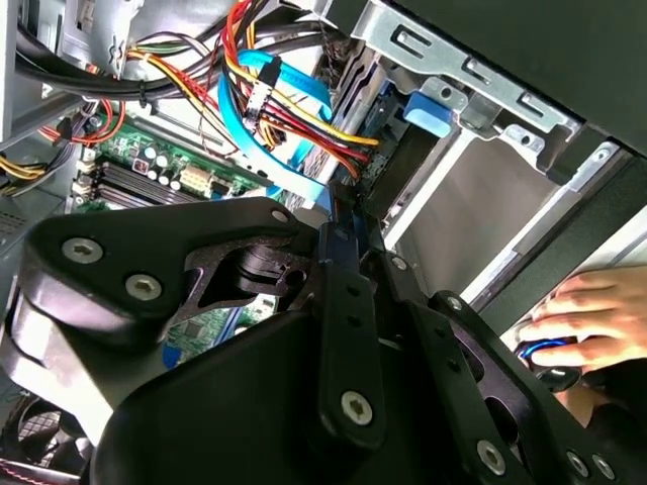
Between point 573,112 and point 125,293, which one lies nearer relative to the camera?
point 125,293

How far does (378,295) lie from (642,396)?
0.652 meters

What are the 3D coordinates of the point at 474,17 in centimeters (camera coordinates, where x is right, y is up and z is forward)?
(4.3, 6.4, 11.3)

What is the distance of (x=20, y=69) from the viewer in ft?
0.593

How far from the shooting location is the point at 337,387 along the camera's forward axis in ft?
0.215

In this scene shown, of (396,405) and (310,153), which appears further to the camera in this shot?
(310,153)

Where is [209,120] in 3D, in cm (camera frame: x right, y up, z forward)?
(-6.2, 6.7, 22.2)

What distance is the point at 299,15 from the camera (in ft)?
0.680

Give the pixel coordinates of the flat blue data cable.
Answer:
(262, 159)

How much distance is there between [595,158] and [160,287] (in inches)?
5.85

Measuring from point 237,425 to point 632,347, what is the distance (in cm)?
42.1

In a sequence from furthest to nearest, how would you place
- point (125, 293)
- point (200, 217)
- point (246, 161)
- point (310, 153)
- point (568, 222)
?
point (246, 161)
point (310, 153)
point (568, 222)
point (200, 217)
point (125, 293)

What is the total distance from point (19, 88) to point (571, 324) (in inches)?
17.77

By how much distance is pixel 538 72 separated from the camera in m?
0.121

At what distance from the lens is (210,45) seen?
0.887 feet

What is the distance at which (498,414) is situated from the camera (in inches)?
3.84

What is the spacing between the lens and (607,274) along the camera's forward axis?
0.371 meters

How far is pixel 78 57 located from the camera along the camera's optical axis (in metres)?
0.227
